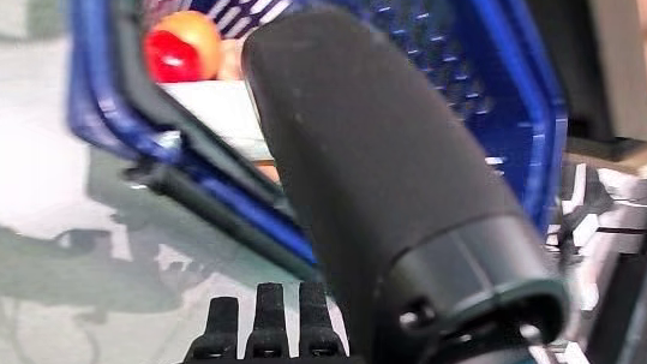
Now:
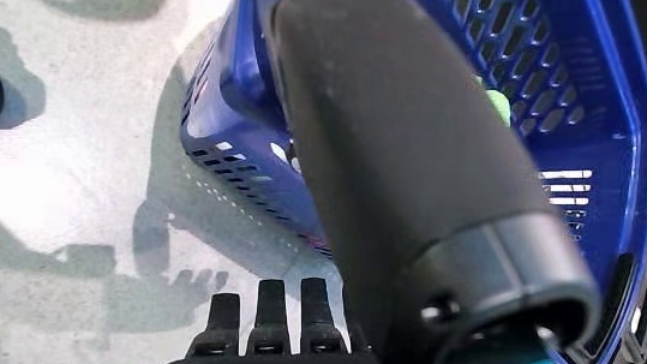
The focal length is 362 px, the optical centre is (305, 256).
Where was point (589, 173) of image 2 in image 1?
[502, 159]
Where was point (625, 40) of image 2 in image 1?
[520, 34]
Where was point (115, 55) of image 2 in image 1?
[48, 55]
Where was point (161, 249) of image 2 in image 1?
[105, 238]
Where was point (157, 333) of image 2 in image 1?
[106, 317]
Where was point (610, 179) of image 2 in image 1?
[517, 162]
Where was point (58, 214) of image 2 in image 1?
[0, 209]
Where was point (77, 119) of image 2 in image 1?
[13, 118]
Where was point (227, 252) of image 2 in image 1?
[173, 240]
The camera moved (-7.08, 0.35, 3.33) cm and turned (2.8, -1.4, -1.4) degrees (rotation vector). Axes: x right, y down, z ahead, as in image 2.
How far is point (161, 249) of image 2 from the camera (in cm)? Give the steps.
In image 1: (105, 238)
Lens distortion: small
With the camera's turn undone = (105, 238) rotated by (-2.8, 1.4, 1.4) degrees = (117, 251)
Disparity in x = 117 - 161 = -44 px
Pixels from centre = 117 - 305 = -188 px
Depth = (focal length * move right - pixels from centre * move ahead) / disparity = (362 * (-7.08) - (-188) * 3.33) / (-44) = (-2562.96 - (-626.04)) / (-44) = -1936.92 / (-44) = 44.0 cm
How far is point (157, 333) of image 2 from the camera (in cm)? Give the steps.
In image 1: (106, 317)
Lens distortion: small
With the camera's turn undone = (106, 317) rotated by (-2.8, 1.4, 1.4) degrees = (114, 330)
Disparity in x = 114 - 157 = -43 px
Pixels from centre = 114 - 305 = -191 px
Depth = (focal length * move right - pixels from centre * move ahead) / disparity = (362 * (-7.08) - (-191) * 3.33) / (-43) = (-2562.96 - (-636.03)) / (-43) = -1926.93 / (-43) = 44.8 cm
